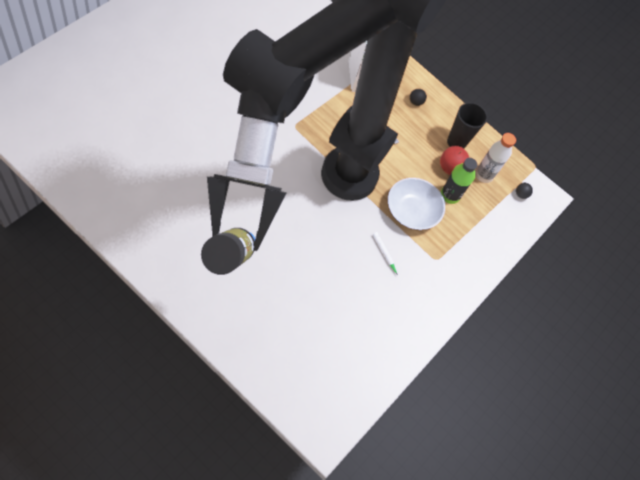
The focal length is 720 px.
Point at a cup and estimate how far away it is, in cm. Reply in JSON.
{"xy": [463, 131], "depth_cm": 166.1}
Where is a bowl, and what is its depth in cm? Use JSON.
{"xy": [416, 203], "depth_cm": 165.2}
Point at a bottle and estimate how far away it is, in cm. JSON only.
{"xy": [495, 158], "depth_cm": 162.5}
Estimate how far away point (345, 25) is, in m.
1.06
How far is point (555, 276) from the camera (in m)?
2.35
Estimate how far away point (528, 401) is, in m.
2.14
